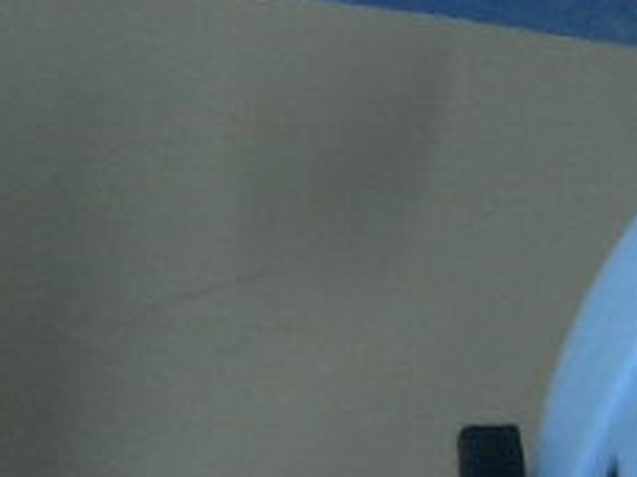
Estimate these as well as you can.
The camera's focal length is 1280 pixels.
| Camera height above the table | 239 mm. |
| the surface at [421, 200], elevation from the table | 0 mm. |
